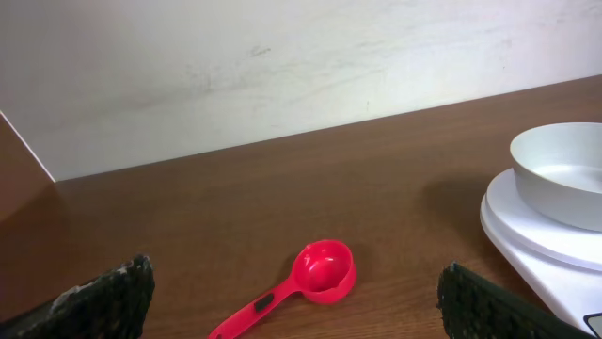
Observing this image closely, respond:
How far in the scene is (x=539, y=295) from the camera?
23.6 cm

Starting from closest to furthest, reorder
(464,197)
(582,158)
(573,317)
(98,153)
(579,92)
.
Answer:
(573,317) → (582,158) → (464,197) → (579,92) → (98,153)

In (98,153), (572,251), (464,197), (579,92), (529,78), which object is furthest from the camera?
(98,153)

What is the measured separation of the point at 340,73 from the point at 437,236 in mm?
370

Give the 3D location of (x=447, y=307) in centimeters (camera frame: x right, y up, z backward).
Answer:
(4.4, -4.2, -9.2)

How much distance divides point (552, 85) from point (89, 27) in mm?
867

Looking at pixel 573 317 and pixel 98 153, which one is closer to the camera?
pixel 573 317

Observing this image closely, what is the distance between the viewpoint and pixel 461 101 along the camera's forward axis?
0.609 metres

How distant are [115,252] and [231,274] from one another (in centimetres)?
19.1

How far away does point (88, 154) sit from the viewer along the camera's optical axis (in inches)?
25.78

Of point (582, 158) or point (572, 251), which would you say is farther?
point (582, 158)

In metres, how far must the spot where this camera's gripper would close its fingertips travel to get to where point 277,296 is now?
0.198

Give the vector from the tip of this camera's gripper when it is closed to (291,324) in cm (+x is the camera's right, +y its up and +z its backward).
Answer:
(-0.9, -10.2, -17.3)

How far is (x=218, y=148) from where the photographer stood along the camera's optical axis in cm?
65.0

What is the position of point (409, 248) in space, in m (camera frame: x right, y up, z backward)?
(0.111, -0.080, -0.314)

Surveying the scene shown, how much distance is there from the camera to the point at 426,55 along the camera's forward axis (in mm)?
566

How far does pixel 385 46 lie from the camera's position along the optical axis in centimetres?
55.8

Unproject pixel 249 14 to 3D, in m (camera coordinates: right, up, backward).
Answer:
(-0.092, 0.271, -0.530)

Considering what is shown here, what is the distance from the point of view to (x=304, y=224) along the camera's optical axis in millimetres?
381

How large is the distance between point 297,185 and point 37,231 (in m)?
0.445

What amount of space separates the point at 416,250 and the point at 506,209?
9.1 cm

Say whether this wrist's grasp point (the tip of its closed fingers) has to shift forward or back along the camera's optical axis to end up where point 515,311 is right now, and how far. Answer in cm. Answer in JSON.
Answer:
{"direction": "back", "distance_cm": 2.9}

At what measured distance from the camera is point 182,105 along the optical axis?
1.986ft

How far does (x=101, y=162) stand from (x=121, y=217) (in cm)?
25.1

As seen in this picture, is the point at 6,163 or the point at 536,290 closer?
the point at 536,290

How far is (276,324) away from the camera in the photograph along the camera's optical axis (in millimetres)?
271

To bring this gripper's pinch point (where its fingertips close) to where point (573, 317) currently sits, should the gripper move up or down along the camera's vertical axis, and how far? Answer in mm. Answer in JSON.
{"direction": "down", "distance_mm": 67}
